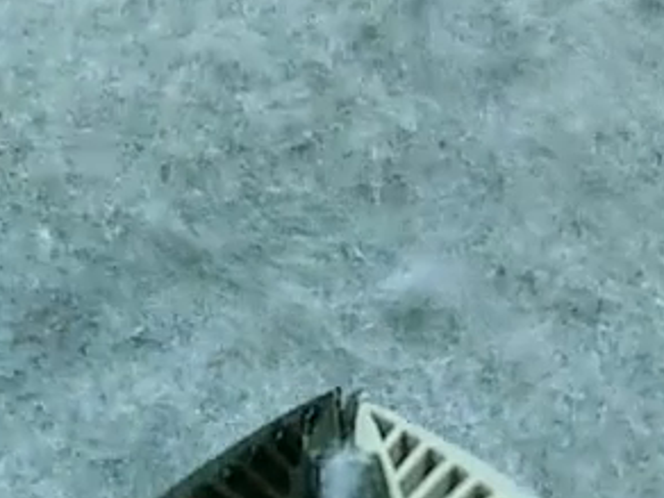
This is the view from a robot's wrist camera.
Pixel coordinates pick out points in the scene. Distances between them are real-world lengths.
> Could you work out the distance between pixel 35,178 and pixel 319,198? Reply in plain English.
About 48 millimeters.
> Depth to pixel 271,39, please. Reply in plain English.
It's about 174 millimeters away.
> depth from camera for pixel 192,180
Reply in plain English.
Roughly 171 millimeters.
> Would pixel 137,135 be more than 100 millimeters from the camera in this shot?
Yes.
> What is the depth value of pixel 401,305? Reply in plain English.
Maybe 162 millimeters.
